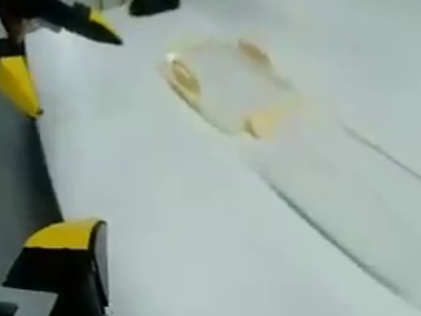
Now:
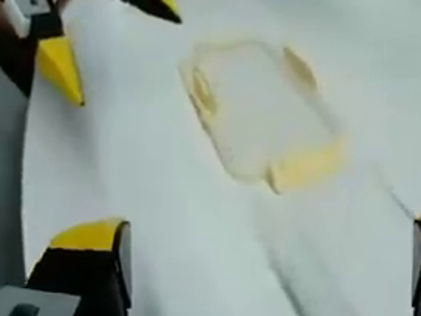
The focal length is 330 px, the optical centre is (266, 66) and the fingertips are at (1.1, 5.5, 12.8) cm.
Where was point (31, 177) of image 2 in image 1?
[54, 158]
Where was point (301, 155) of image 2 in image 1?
[271, 113]
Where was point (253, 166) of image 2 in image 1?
[235, 124]
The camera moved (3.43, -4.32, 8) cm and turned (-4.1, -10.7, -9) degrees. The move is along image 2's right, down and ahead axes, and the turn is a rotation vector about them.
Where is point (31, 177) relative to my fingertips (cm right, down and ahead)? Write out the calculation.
Same point in image 1: (54, 158)
Lens distortion: too large to triangulate
Depth ≈ 20.2 cm
Right of the camera ≈ -18.6 cm
Down from the camera ≈ 8.8 cm
Offset = (right, down, depth) − fingertips = (-18.6, 8.8, 20.2) − (1.1, 5.5, 12.8) = (-19.7, 3.3, 7.4) cm
Would the fingertips close on that exact spot? no
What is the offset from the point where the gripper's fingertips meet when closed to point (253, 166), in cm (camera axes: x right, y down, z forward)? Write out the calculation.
Same point in image 1: (235, 124)
Lens distortion: small
Without the rotation = (235, 124) rotated by (4.1, 10.7, 9) degrees = (290, 99)
Shift in y = 99 − 166 = -67 px
Pixels from centre = 99 − 66 = 33 px
Depth = (focal length × move down − pixels from centre × move ahead) / shift = (330 × (-4.32) − 33 × 8) / (-67) = (-1425.6 − 264) / (-67) = -1689.6 / (-67) = 25.2 cm
Right of the camera ≈ -1.0 cm
Down from the camera ≈ 7.9 cm
Offset = (right, down, depth) − fingertips = (-1.0, 7.9, 25.2) − (1.1, 5.5, 12.8) = (-2.1, 2.4, 12.4) cm
Would the fingertips close on that exact spot? no
